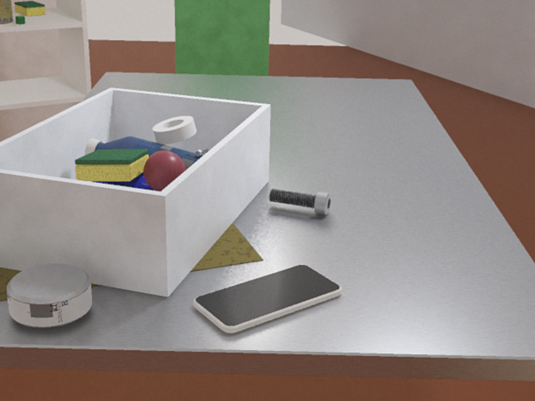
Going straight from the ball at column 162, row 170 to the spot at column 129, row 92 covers 30.4 cm.
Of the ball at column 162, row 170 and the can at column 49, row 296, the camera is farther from the ball.
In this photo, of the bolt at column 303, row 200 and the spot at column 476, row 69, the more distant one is the spot at column 476, row 69.
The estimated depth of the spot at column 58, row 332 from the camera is 79.7 cm.
